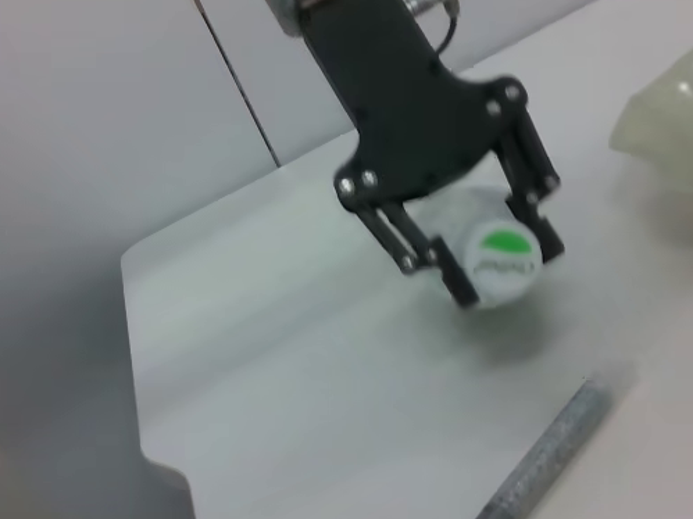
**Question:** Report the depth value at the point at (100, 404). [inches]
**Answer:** 35.0 in

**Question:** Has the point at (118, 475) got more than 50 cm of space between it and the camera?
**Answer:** yes

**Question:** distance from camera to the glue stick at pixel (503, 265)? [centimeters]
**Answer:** 38.7 cm

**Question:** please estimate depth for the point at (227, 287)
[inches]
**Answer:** 25.7 in

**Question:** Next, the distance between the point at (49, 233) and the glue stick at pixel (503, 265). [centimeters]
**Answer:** 55.8 cm

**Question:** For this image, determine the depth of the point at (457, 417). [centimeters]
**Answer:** 40.3 cm

